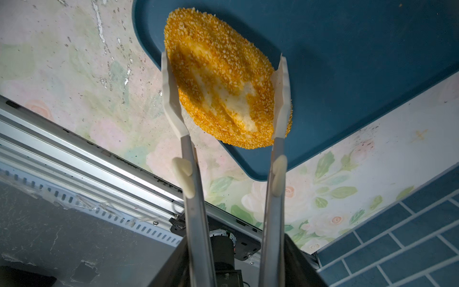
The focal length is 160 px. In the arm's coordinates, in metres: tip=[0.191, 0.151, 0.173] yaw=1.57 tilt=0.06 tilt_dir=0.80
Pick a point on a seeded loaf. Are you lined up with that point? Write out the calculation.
Seeded loaf: at (223, 86)
Going straight down, the gripper lands at: (226, 130)
Error right in the image ≈ -0.003 m
Error up in the image ≈ 0.066 m
Image right, in the arm's axes = (cos(yaw), sin(yaw)) = (cos(1.57), sin(1.57)) = (0.001, 1.000)
Image up, in the arm's axes = (-sin(yaw), cos(yaw)) = (-1.000, 0.001)
Move = error right × image right + error up × image up = -0.003 × (0.001, 1.000) + 0.066 × (-1.000, 0.001) = (-0.066, -0.003) m
New position = tip + move = (0.191, 0.151) + (-0.066, -0.003) = (0.125, 0.148) m
Distance to move = √((-0.066)² + (-0.003)²) = 0.066 m
Lined up (within 0.02 m)? 0.066 ≥ 0.02, so no
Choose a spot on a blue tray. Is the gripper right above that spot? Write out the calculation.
Blue tray: at (348, 62)
Going straight down, the gripper lands at: (226, 130)
Error right in the image ≈ 0.147 m
Error up in the image ≈ 0.082 m
Image right, in the arm's axes = (cos(yaw), sin(yaw)) = (cos(1.57), sin(1.57)) = (0.001, 1.000)
Image up, in the arm's axes = (-sin(yaw), cos(yaw)) = (-1.000, 0.001)
Move = error right × image right + error up × image up = 0.147 × (0.001, 1.000) + 0.082 × (-1.000, 0.001) = (-0.082, 0.147) m
New position = tip + move = (0.191, 0.151) + (-0.082, 0.147) = (0.109, 0.298) m
Distance to move = √((-0.082)² + 0.147²) = 0.168 m
Lined up (within 0.02 m)? 0.168 ≥ 0.02, so no
